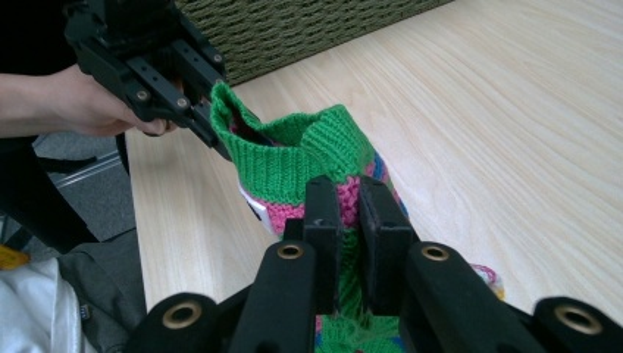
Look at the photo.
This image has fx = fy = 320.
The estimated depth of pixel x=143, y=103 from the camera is 8 in.
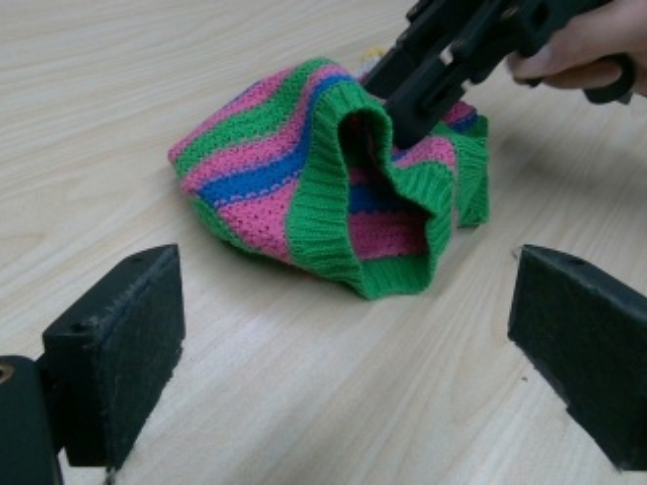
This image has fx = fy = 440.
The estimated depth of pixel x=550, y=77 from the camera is 9 in.
